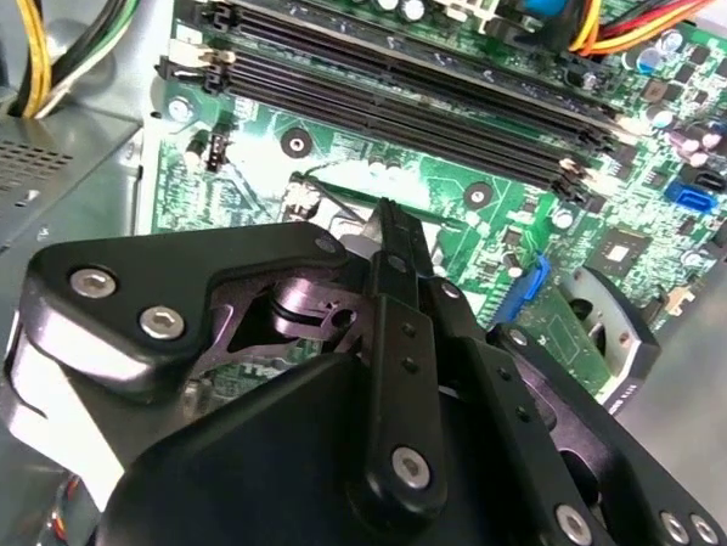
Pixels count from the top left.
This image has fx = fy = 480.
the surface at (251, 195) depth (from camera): 19 centimeters.
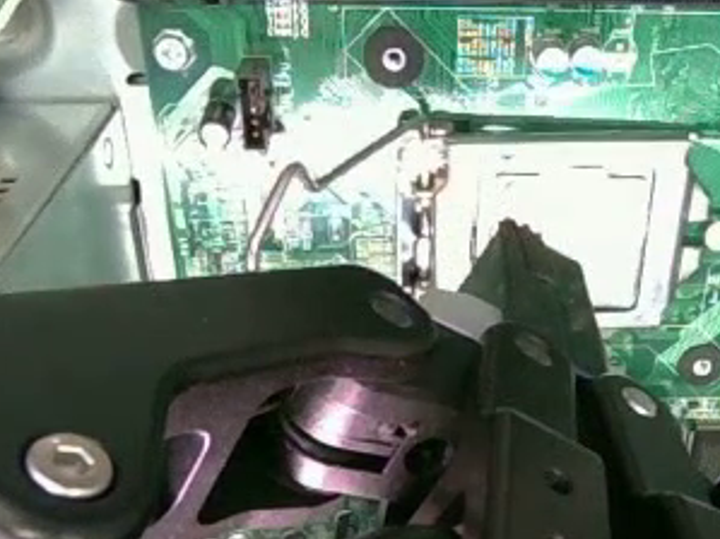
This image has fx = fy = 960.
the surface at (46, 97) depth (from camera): 21 centimeters.
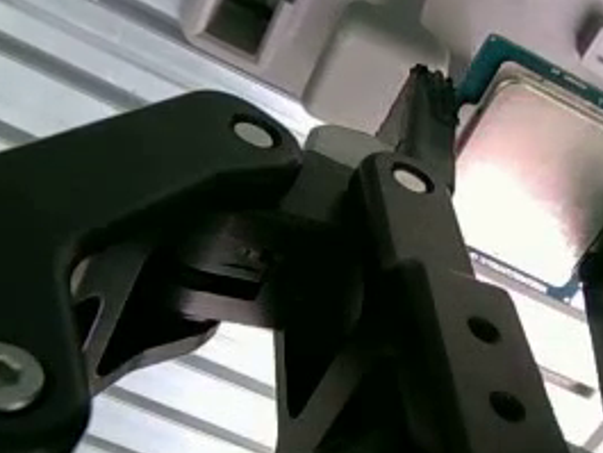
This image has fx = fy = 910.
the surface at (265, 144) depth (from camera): 12 centimeters.
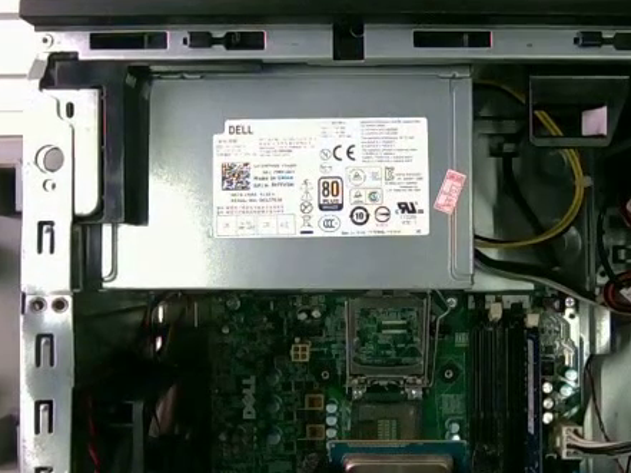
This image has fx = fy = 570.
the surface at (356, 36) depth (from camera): 20 centimeters.
